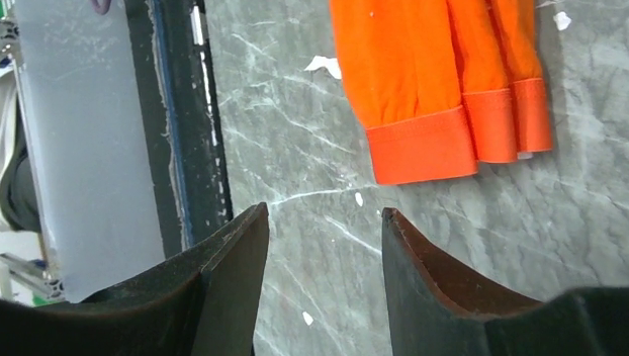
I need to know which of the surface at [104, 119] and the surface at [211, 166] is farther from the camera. surface at [104, 119]
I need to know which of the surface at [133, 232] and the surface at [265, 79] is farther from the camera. surface at [133, 232]
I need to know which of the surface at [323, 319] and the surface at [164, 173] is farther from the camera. surface at [164, 173]
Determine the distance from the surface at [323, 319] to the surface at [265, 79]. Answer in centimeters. 17
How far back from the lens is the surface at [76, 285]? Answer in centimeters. 69
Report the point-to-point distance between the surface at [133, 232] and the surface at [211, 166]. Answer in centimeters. 18
